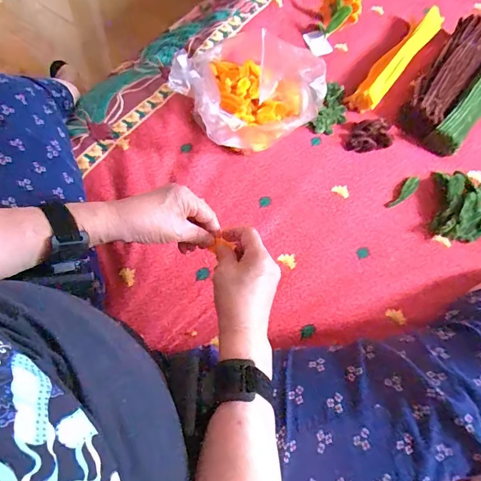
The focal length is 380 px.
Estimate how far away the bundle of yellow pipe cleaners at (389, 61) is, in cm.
70.2
